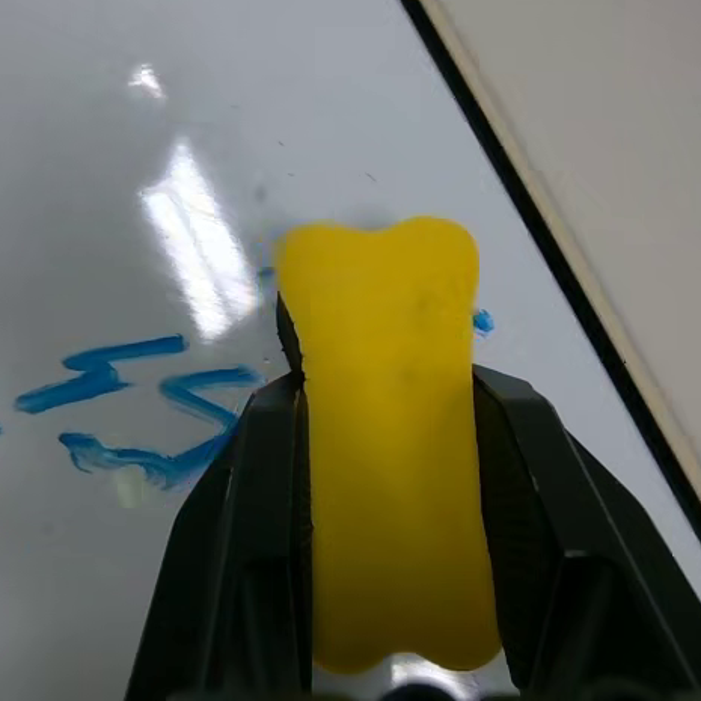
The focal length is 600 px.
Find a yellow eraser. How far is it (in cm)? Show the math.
Position in the image: (376, 300)
Edges: (375, 232), (399, 652)
Apparent size = sqrt((399 - 375)^2 + (652 - 232)^2) = 421 px
True size ≈ 5.9 cm
Distance = focal length * true size / apparent size = 600 * 5.9 / 421 = 8.4 cm
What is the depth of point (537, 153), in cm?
11.9
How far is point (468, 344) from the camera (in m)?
0.09
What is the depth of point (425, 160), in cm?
11.1
